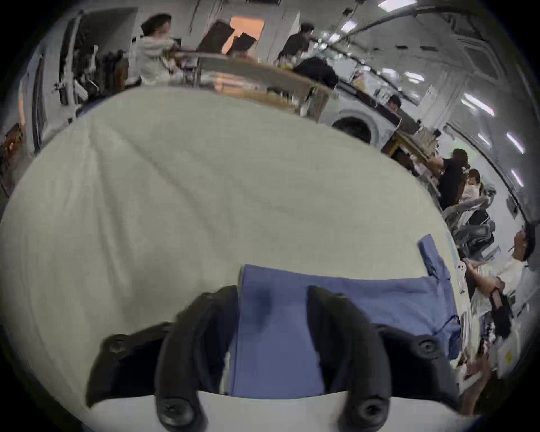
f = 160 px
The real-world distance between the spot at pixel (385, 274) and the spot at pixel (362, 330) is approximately 0.181 m.
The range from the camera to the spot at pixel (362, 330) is 0.053 m.
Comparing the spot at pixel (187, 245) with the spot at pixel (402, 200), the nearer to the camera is the spot at pixel (187, 245).
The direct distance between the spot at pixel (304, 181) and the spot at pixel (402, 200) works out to 0.296 m.
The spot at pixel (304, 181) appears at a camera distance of 0.229 m.
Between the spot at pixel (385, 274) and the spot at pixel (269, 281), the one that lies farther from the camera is the spot at pixel (385, 274).
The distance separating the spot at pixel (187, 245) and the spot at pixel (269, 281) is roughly 0.083 m.
